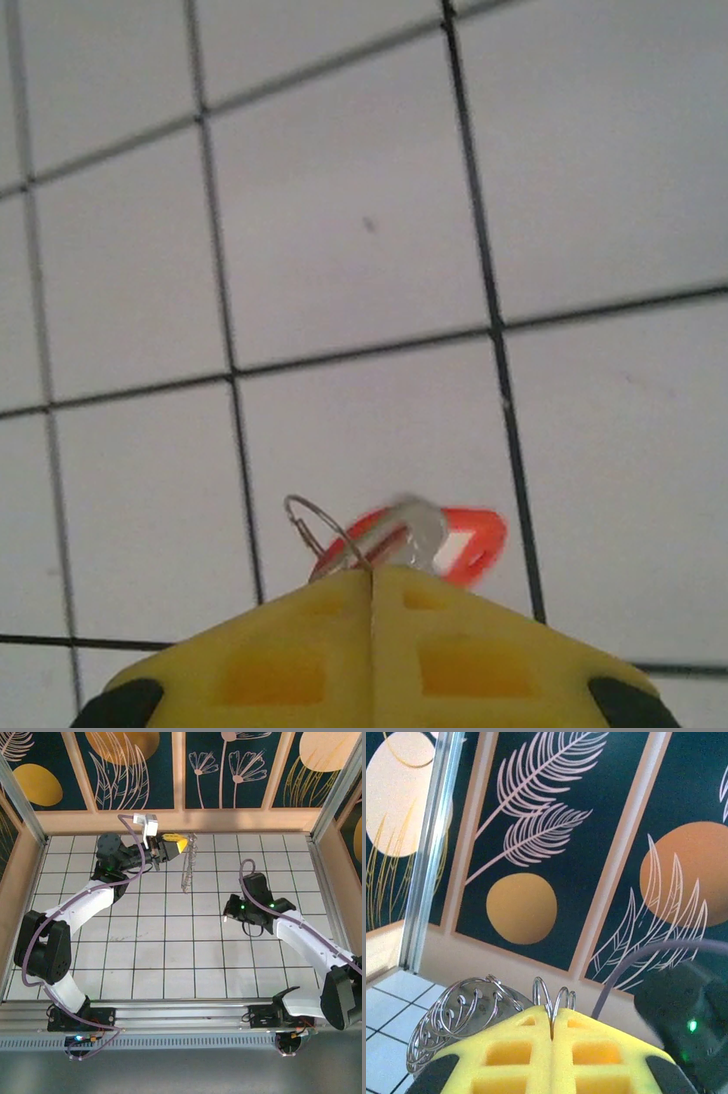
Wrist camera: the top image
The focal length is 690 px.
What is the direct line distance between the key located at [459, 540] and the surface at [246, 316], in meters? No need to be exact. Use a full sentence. distance from the key located at [459, 540] to the surface at [246, 316] is roughly 0.11 m
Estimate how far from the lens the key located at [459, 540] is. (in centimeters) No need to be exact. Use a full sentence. The key located at [459, 540] sits 21 cm from the camera.
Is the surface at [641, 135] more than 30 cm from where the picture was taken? no
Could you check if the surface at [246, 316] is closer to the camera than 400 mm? yes
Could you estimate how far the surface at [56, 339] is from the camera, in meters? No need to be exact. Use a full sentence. Measured from the camera, the surface at [56, 339] is 0.29 m away.
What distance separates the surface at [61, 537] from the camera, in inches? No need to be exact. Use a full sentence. The surface at [61, 537] appears at a camera distance of 12 in.
